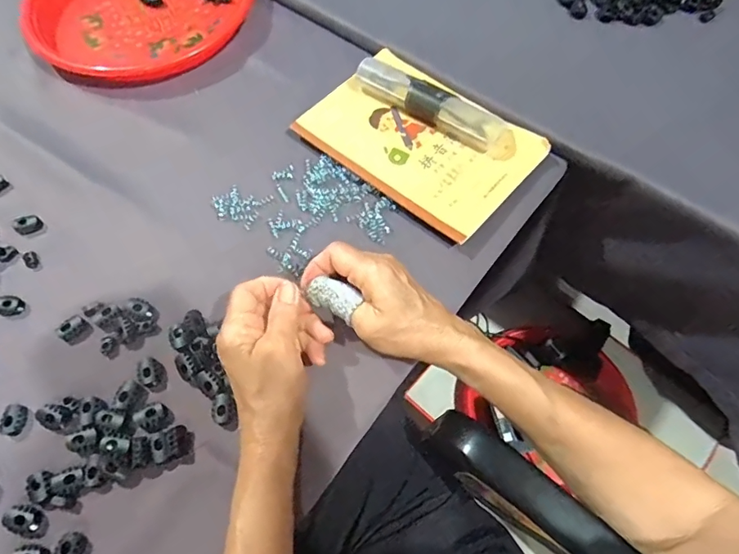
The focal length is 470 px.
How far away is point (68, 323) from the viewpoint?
1.242 ft

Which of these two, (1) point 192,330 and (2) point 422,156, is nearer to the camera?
(1) point 192,330

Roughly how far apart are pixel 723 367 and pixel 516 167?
0.320 metres

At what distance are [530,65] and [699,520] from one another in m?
0.638

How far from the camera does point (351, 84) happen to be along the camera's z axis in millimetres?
489

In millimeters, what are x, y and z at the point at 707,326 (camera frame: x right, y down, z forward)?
(350, 51, 485)

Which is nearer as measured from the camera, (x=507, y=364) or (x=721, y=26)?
(x=507, y=364)

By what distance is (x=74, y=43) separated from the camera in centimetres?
52.7

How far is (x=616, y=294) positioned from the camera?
0.579 meters

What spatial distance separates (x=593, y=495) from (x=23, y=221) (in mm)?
523

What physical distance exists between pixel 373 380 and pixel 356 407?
24 millimetres

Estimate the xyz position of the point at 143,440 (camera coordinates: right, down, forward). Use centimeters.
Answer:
(-16.2, 11.7, 33.5)

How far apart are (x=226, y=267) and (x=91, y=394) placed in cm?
14.1

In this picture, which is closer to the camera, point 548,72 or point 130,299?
point 130,299

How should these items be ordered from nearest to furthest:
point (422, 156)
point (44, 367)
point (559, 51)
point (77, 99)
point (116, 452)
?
1. point (116, 452)
2. point (44, 367)
3. point (422, 156)
4. point (77, 99)
5. point (559, 51)

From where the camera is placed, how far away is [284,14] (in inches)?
21.45

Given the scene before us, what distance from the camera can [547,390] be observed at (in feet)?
1.088

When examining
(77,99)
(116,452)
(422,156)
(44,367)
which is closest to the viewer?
(116,452)

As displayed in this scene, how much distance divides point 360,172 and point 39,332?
304mm

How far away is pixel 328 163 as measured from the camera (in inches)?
17.68

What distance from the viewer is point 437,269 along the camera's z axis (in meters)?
0.408

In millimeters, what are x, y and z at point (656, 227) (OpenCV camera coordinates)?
(270, -47, 442)

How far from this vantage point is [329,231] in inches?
16.55
